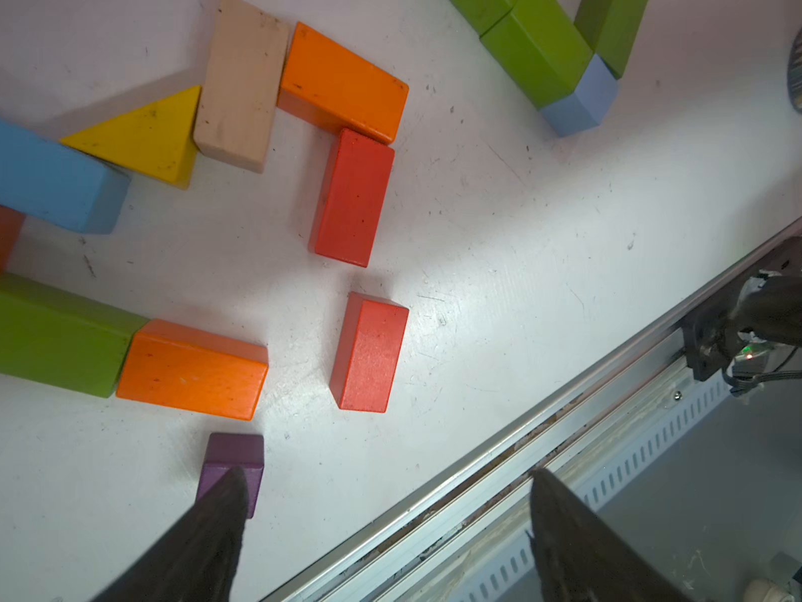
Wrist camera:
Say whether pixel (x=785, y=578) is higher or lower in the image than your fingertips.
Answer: Lower
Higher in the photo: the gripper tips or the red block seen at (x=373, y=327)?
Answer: The red block seen at (x=373, y=327)
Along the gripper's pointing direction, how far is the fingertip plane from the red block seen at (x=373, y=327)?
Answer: 9.8 cm
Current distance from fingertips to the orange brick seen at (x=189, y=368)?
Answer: 11.1 cm
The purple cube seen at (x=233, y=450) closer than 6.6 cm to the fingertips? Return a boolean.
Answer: False
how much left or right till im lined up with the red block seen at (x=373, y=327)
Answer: 0.6 cm left
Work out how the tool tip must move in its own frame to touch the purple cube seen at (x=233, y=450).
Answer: 8.1 cm left, then 6.3 cm down, then 6.4 cm forward
